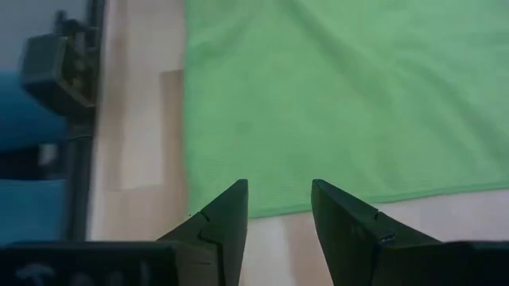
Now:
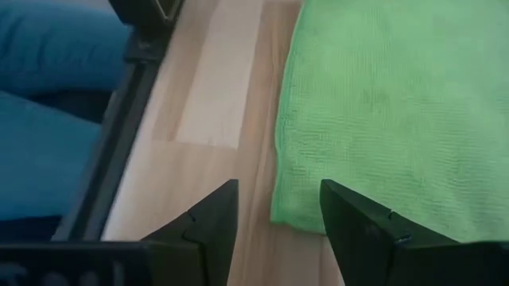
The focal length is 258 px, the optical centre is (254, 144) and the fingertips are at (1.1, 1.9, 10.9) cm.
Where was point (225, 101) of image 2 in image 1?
[149, 154]
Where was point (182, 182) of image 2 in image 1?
[132, 216]
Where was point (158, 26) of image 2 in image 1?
[85, 112]
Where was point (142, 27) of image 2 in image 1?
[73, 115]
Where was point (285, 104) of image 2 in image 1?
[189, 146]
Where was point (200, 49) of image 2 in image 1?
[120, 121]
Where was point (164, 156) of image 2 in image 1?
[115, 202]
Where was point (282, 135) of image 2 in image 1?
[190, 168]
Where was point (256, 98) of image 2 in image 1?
[169, 147]
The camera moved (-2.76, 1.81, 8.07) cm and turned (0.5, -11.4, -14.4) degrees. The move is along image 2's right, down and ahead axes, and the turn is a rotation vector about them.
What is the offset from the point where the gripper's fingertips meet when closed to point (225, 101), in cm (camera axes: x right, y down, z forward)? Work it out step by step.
Same point in image 1: (149, 154)
Lens distortion: small
Corrected for the turn = (149, 154) rotated by (-0.5, 11.4, 14.4) degrees = (205, 137)
Disparity in y = 137 − 101 = 36 px
Pixels from centre = 137 − 144 = -7 px
Depth = (focal length × move down − pixels from centre × move ahead) / disparity = (258 × 1.81 − (-7) × 8.07) / 36 = (466.98 − (-56.49)) / 36 = 523.47 / 36 = 14.5 cm
Right of the camera = (x − centre x) × depth / focal length = (225 − 254) × 14.5 / 258 = -1.6 cm
Down from the camera = (y − centre y) × depth / focal length = (101 − 144) × 14.5 / 258 = -2.4 cm
From the fingertips = (right, down, depth) − fingertips = (-1.6, -2.4, 14.5) − (1.1, 1.9, 10.9) = (-2.7, -4.3, 3.6) cm
Would the fingertips close on that exact spot? no
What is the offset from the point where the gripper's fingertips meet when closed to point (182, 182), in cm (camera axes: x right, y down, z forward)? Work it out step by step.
Same point in image 1: (132, 216)
Lens distortion: small
Corrected for the turn = (132, 216) rotated by (-0.5, 11.4, 14.4) degrees = (177, 189)
Disparity in y = 189 − 182 = 7 px, too small to triangulate
Depth by eye ≈ 13.0 cm
Right of the camera = (x − centre x) × depth / focal length = (182 − 254) × 13.0 / 258 = -3.6 cm
Down from the camera = (y − centre y) × depth / focal length = (182 − 144) × 13.0 / 258 = 1.9 cm
From the fingertips = (right, down, depth) − fingertips = (-3.6, 1.9, 13.0) − (1.1, 1.9, 10.9) = (-4.7, 0.0, 2.1) cm
Would the fingertips close on that exact spot? no
